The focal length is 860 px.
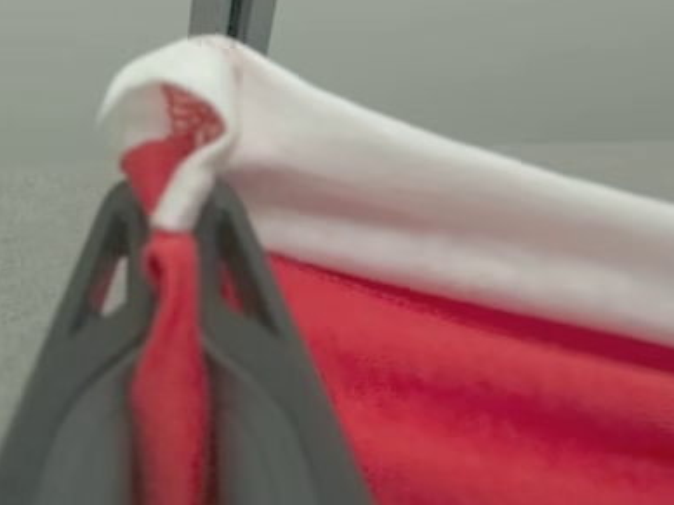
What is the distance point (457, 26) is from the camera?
672mm

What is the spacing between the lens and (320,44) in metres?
0.645

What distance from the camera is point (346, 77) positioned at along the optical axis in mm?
673

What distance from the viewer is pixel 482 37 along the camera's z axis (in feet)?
2.248

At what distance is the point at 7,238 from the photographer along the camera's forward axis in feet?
0.930
